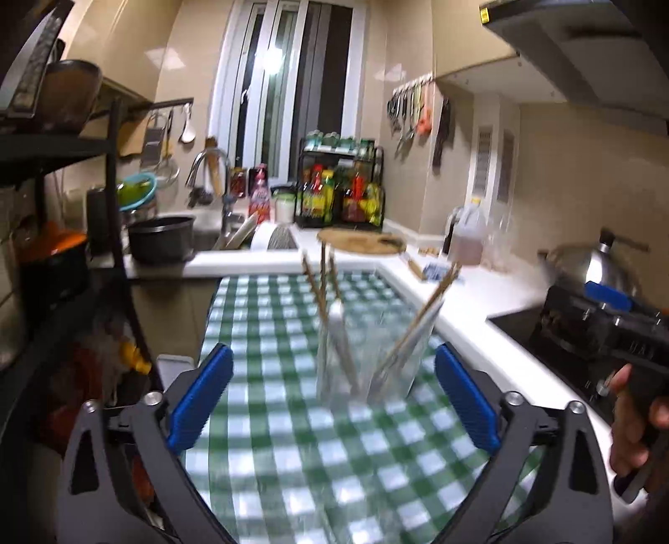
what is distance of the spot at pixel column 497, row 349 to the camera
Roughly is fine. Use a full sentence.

The picture puts the spot at pixel column 497, row 349 at a depth of 0.40m.

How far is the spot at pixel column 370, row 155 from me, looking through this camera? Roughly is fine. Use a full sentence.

In camera coordinates, the spot at pixel column 370, row 155 has a depth of 1.17m.

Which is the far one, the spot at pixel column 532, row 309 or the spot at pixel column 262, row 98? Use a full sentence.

Of the pair the spot at pixel column 532, row 309 and the spot at pixel column 262, row 98, the one farther out is the spot at pixel column 262, row 98.

